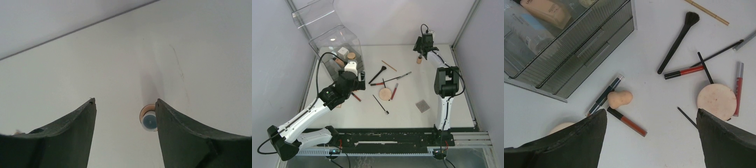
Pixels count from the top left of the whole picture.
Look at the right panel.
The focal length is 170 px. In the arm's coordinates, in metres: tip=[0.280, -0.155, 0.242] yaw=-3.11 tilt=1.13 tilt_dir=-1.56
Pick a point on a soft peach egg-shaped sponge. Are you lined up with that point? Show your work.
Soft peach egg-shaped sponge: pixel (620, 98)
Going straight down, the gripper lands at: (648, 126)
Error right in the image ≈ -0.061 m
Error up in the image ≈ 0.057 m
Image right, in the arm's axes = (cos(yaw), sin(yaw)) = (cos(-3.11), sin(-3.11)) = (-1.000, -0.032)
Image up, in the arm's axes = (-sin(yaw), cos(yaw)) = (0.032, -1.000)
Move = error right × image right + error up × image up = -0.061 × (-1.000, -0.032) + 0.057 × (0.032, -1.000) = (0.063, -0.055) m
Goal = tip + move = (0.280, -0.155) + (0.063, -0.055) = (0.343, -0.210) m
Distance to move = √(0.063² + (-0.055)²) = 0.084 m
Lined up (within 0.02 m)? 0.084 ≥ 0.02, so no
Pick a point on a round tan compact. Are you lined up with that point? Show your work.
Round tan compact: pixel (716, 101)
Going straight down, the gripper lands at: (648, 126)
Error right in the image ≈ 0.153 m
Error up in the image ≈ 0.053 m
Image right, in the arm's axes = (cos(yaw), sin(yaw)) = (cos(-3.11), sin(-3.11)) = (-1.000, -0.032)
Image up, in the arm's axes = (-sin(yaw), cos(yaw)) = (0.032, -1.000)
Move = error right × image right + error up × image up = 0.153 × (-1.000, -0.032) + 0.053 × (0.032, -1.000) = (-0.151, -0.058) m
Goal = tip + move = (0.280, -0.155) + (-0.151, -0.058) = (0.129, -0.213) m
Distance to move = √((-0.151)² + (-0.058)²) = 0.162 m
Lined up (within 0.02 m)? 0.162 ≥ 0.02, so no
